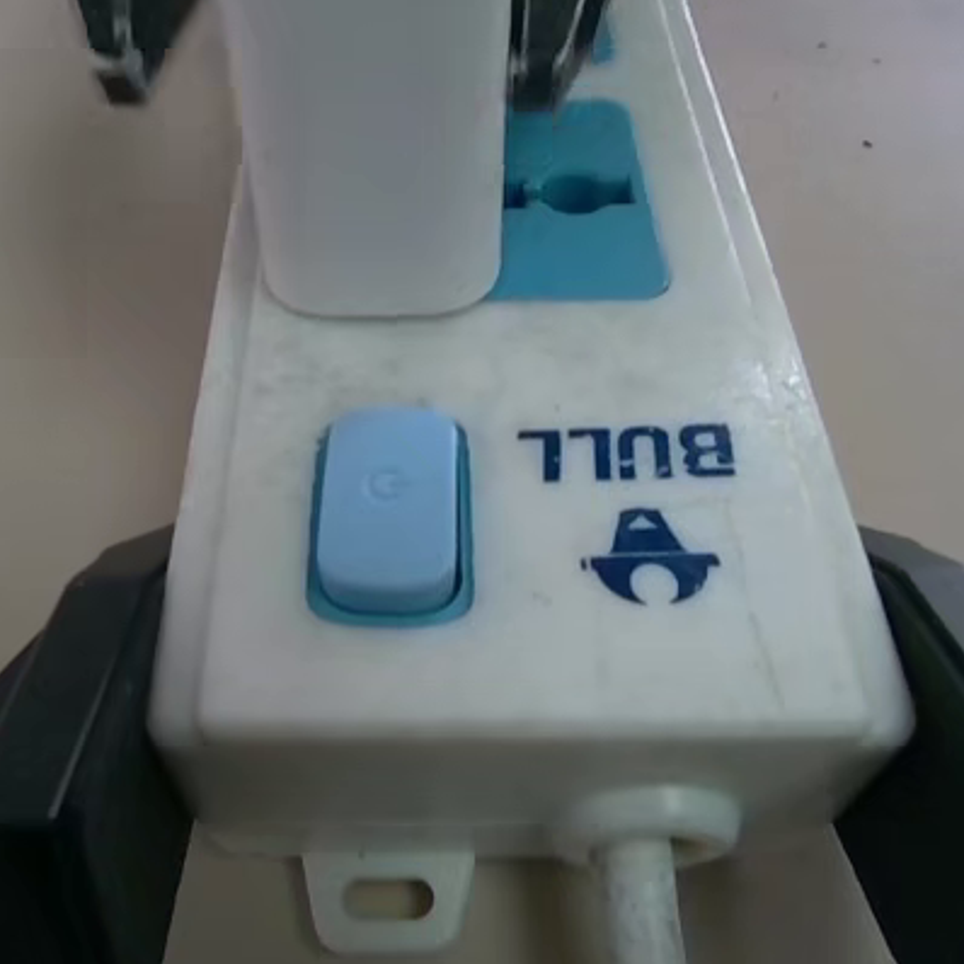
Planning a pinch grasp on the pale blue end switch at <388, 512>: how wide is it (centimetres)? approx. 1.1 cm
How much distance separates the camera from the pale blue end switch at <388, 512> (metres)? approx. 0.075 m
